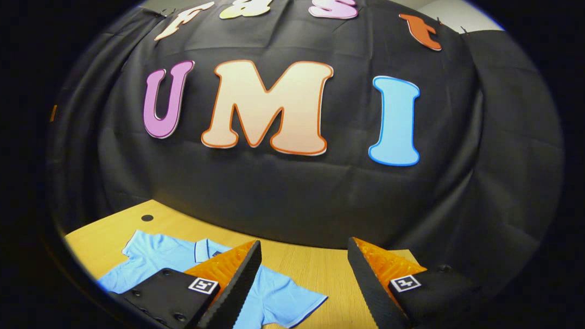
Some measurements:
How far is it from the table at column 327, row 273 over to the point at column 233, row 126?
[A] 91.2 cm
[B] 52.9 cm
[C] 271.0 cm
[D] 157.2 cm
[B] 52.9 cm
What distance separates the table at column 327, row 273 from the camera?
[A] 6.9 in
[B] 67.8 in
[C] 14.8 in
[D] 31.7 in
[C] 14.8 in
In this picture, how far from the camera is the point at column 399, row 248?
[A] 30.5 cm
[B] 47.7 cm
[B] 47.7 cm
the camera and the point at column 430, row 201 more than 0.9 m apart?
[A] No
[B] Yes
[A] No
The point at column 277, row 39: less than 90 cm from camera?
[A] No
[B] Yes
[B] Yes
